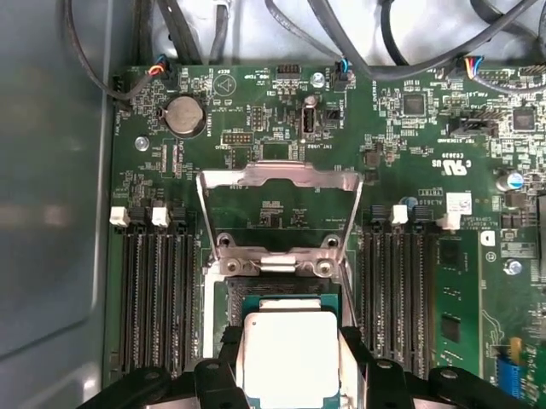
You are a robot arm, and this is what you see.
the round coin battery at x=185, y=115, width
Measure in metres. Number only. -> 0.024
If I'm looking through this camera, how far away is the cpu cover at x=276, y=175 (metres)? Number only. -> 0.179
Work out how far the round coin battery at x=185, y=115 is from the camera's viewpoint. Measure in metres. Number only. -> 0.178
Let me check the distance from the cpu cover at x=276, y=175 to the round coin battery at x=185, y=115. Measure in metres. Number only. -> 0.058
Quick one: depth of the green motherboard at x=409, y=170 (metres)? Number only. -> 0.178
